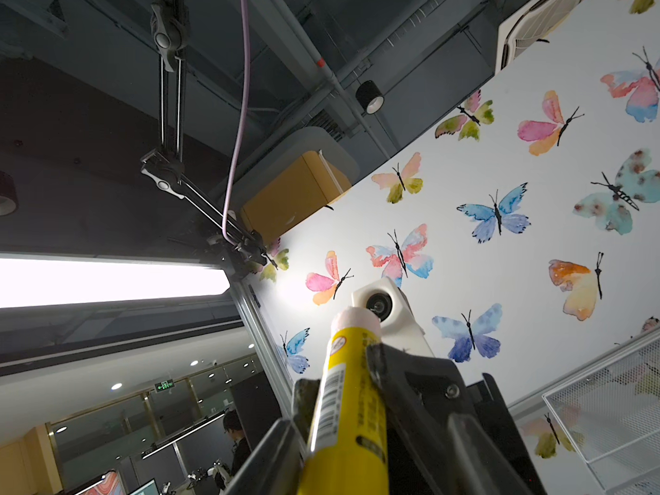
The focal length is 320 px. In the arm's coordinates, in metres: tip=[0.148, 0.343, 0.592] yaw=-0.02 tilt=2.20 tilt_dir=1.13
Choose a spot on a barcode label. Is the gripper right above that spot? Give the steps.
Barcode label: pixel (332, 391)
Where the gripper would land: (367, 437)
Error right in the image ≈ -0.004 m
Error up in the image ≈ 0.011 m
Image right, in the arm's axes = (cos(yaw), sin(yaw)) = (cos(-0.02), sin(-0.02)) = (1.000, -0.020)
Image up, in the arm's axes = (-sin(yaw), cos(yaw)) = (0.020, 1.000)
Move = error right × image right + error up × image up = -0.004 × (1.000, -0.020) + 0.011 × (0.020, 1.000) = (-0.004, 0.011) m
Goal = tip + move = (0.148, 0.343) + (-0.004, 0.011) = (0.144, 0.354) m
Length of the move = √((-0.004)² + 0.011²) = 0.012 m
Lined up (within 0.02 m)? 0.012 < 0.02, so yes
